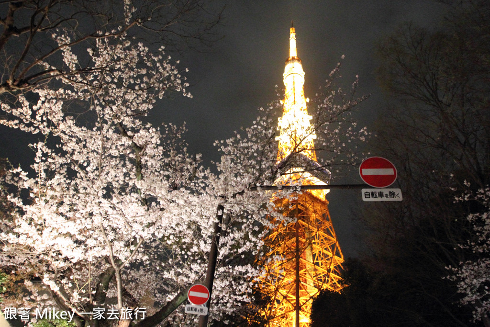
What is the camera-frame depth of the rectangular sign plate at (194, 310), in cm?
433.6
